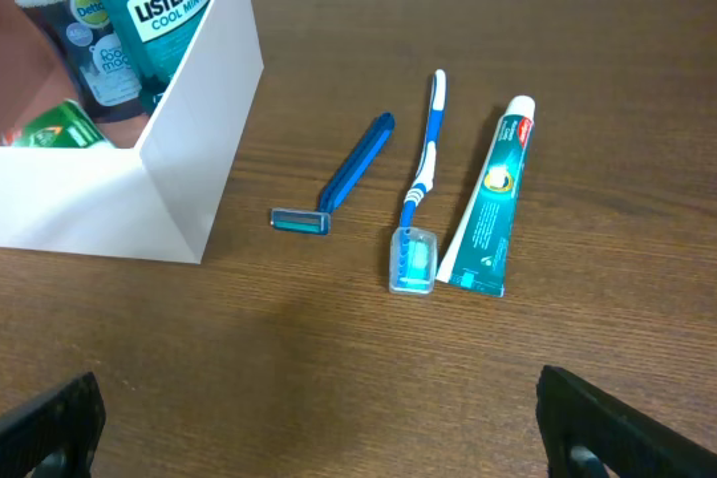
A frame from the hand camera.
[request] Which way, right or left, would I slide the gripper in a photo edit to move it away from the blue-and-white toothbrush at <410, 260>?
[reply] Left.
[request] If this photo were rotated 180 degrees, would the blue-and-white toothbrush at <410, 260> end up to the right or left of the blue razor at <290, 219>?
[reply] Left.
